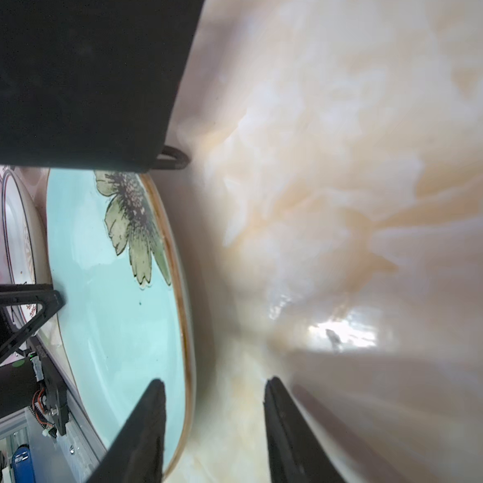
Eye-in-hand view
Query: If I wanted my jaws lined up with the pale teal plate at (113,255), how far would I slide sideways?
a. 6.3 cm left
b. 6.3 cm right
Result: a
Query: How far must you still advance to be level with the pale teal plate?
a. 4.4 cm
b. 1.0 cm
c. 2.1 cm
d. 9.0 cm
Result: d
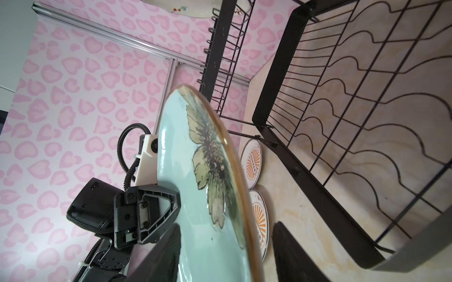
Query: If I wanted my jaws lined up with the plate at (259,209), how far would I slide sideways?
a. 10.3 cm left
b. 10.3 cm right
Result: b
Query: How far must you still advance to be level with the plate at (259,209)?
a. 18.5 cm
b. 27.7 cm
Result: b
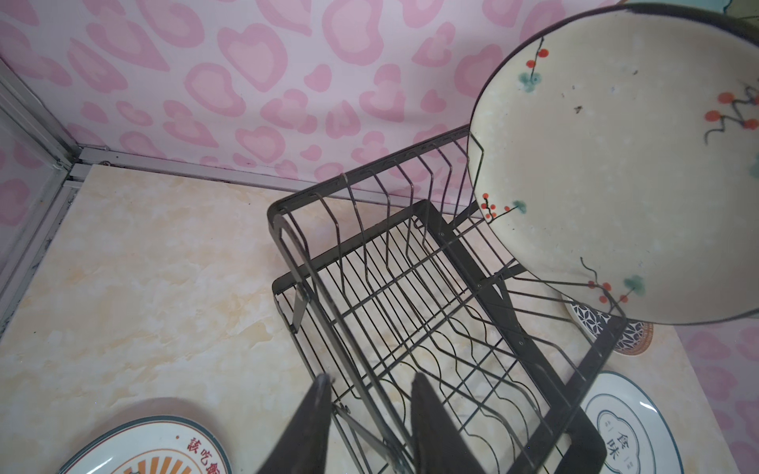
Query: If I wanted my jaws lined up with the cream plate at (615,119), how far would I slide sideways?
a. 15.8 cm left
b. 15.8 cm right
Result: b
Query: How far must you still advance to be level with the cream plate at (615,119)?
a. 20.5 cm
b. 12.2 cm
Result: b
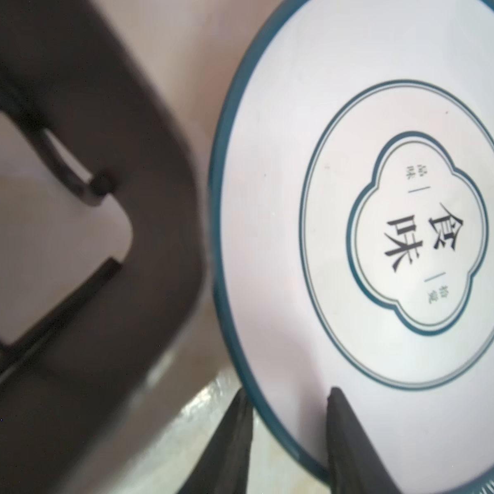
Query: If I wanted my jaws lined up with the plate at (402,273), how far would I slide sideways?
a. 5.2 cm right
b. 5.2 cm left
Result: a
Query: How far must you still advance to be level with the plate?
a. 2.2 cm
b. 1.1 cm
c. 8.7 cm
d. 4.4 cm
Result: d
